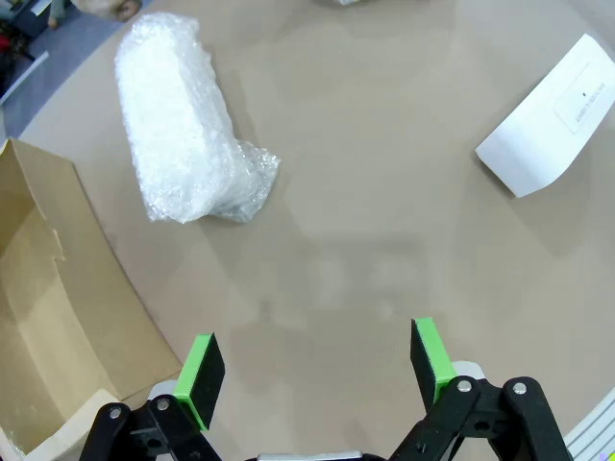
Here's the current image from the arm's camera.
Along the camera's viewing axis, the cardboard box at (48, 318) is 28cm out.
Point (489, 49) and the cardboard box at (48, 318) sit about 50cm from each other.
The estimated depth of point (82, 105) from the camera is 31cm.
